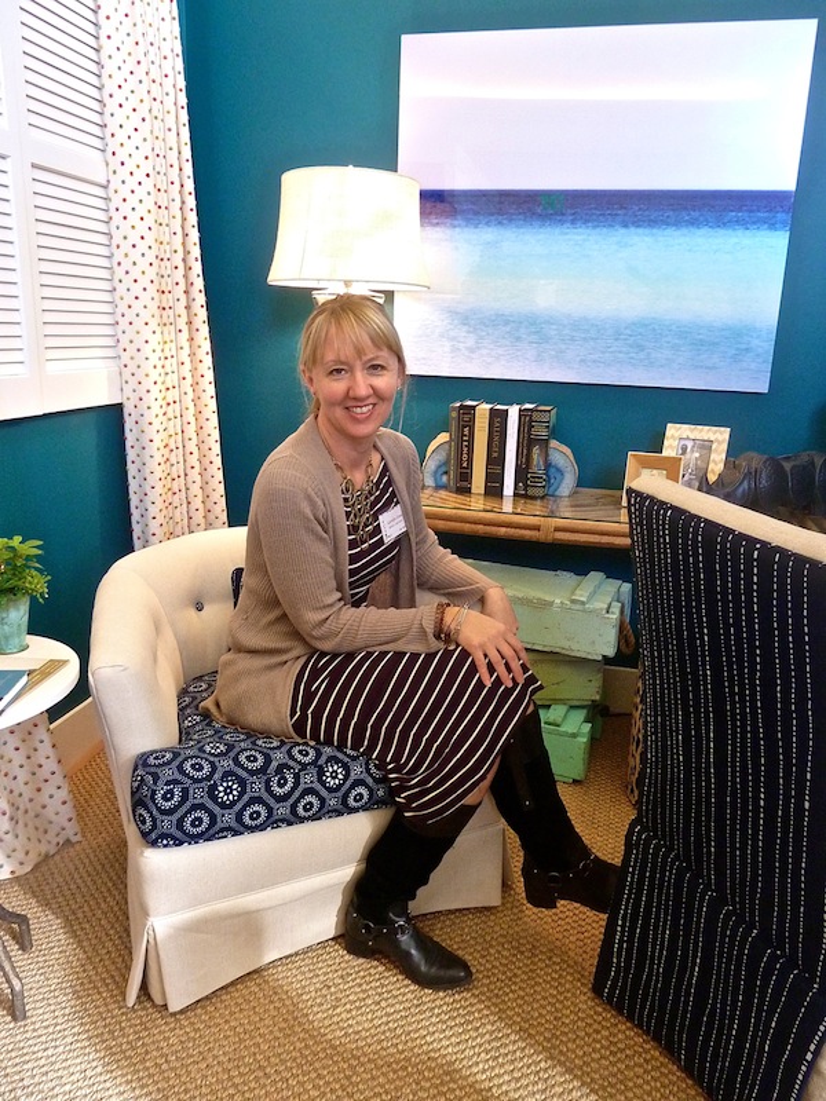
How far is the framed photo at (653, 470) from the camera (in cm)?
214.5
